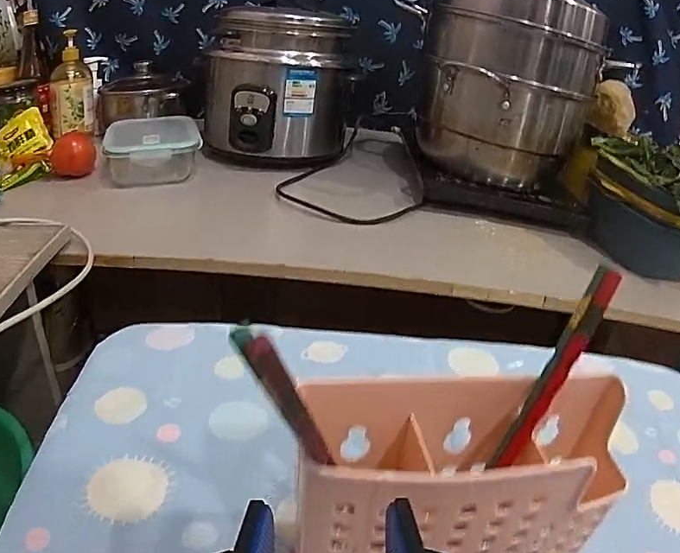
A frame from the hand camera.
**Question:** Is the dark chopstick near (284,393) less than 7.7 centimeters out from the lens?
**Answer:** no

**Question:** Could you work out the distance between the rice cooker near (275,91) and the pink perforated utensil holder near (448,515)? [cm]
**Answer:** about 69.5 centimeters

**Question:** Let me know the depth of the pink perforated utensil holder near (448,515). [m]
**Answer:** about 0.217 meters

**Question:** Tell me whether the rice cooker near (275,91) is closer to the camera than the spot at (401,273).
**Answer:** no

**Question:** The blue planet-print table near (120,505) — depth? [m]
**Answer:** about 0.327 meters

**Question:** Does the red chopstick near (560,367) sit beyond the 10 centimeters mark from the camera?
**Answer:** yes

